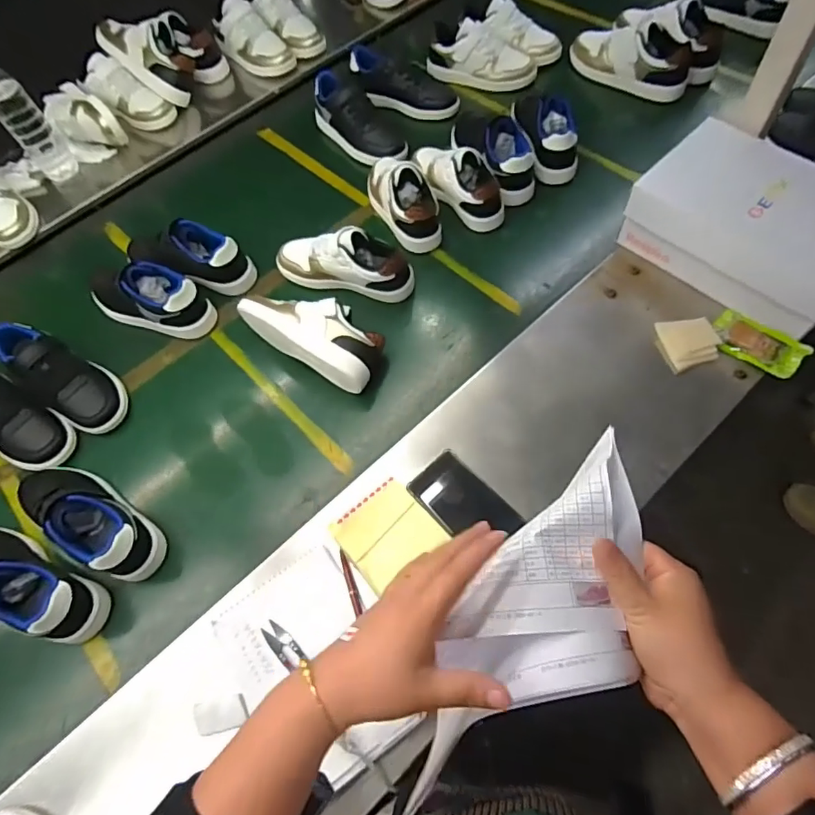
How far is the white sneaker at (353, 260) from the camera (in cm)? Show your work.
Edges: (278, 251), (414, 276)
Real size parallel to the image plane: about 21.4 cm
Apparent size = sqrt((414 - 278)^2 + (276 - 251)^2) = 138 px
Focal length: about 510 px
Distance from the camera = focal length * real size / apparent size = 510 * 21.4 / 138 = 79.1 cm
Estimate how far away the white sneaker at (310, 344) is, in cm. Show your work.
Edges: (241, 299), (372, 378)
Real size parallel to the image plane: about 22.4 cm
Apparent size = sqrt((372 - 241)^2 + (378 - 299)^2) = 153 px
Distance from the camera = focal length * real size / apparent size = 510 * 22.4 / 153 = 74.7 cm
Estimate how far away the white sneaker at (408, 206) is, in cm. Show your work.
Edges: (380, 159), (431, 252)
Real size parallel to the image plane: about 17.5 cm
Apparent size = sqrt((431 - 380)^2 + (252 - 159)^2) = 106 px
Distance from the camera = focal length * real size / apparent size = 510 * 17.5 / 106 = 84.2 cm
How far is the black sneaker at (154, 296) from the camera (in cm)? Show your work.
Edges: (93, 283), (218, 317)
Real size parallel to the image plane: about 20.3 cm
Apparent size = sqrt((218 - 93)^2 + (317 - 283)^2) = 130 px
Distance from the camera = focal length * real size / apparent size = 510 * 20.3 / 130 = 79.6 cm
